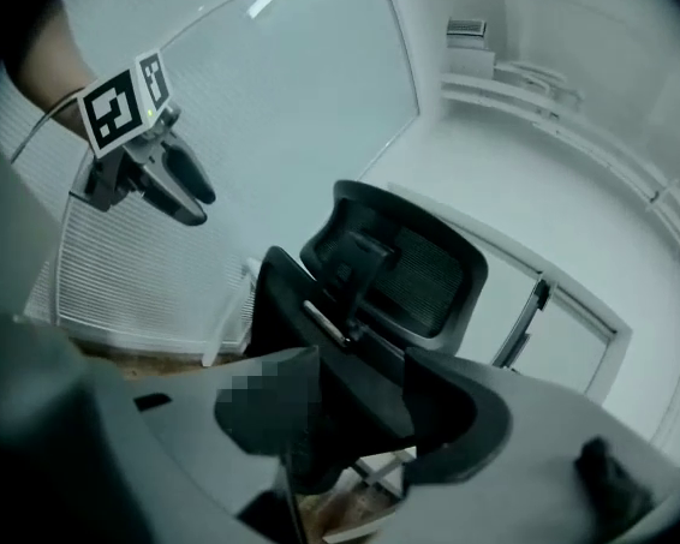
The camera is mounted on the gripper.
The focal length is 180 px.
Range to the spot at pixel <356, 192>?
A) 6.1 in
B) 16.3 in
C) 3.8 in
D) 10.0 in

D

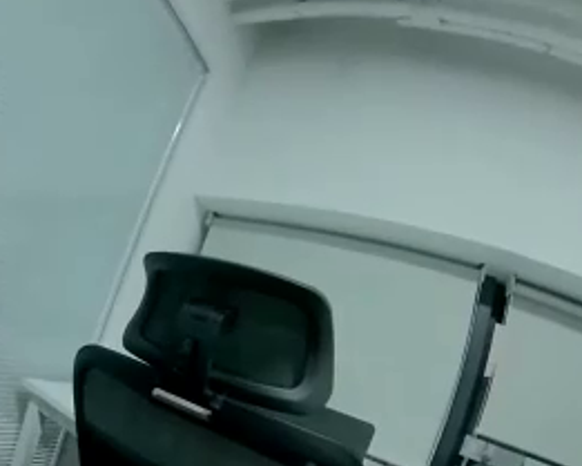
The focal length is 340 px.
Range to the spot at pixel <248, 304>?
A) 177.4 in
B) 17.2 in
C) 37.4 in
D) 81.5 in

B

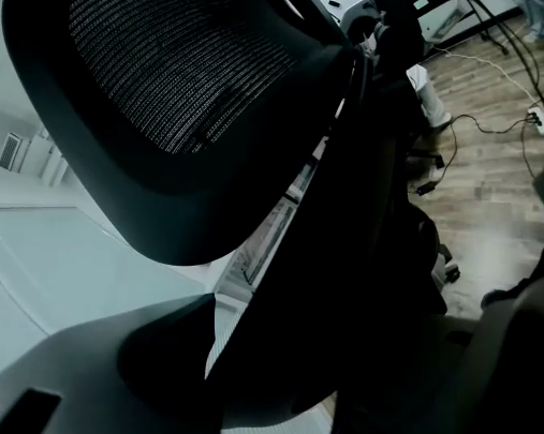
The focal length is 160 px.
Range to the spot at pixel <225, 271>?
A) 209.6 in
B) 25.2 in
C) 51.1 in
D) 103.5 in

C

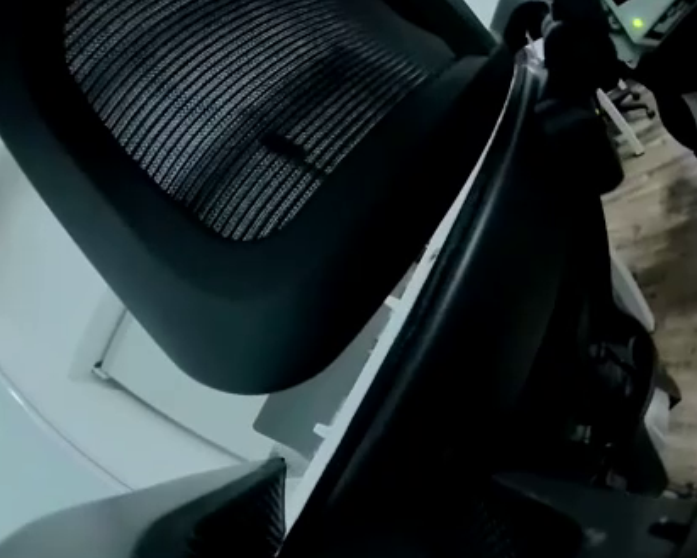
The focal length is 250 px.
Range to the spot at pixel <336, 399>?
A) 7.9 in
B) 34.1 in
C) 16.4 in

B

